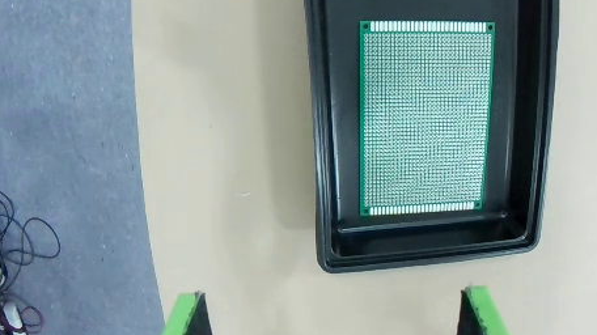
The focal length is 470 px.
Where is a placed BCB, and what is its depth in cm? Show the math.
Location: (426, 117)
Edge pixels: (360, 118), (490, 118)
Apparent span = 490 - 360 = 130 px
Real span ~ 8.0 cm
Depth = focal length * real span / apparent span = 470 * 8.0 / 130 = 28.9 cm
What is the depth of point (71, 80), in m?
1.096
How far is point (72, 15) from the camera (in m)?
1.036
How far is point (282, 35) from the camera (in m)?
0.255
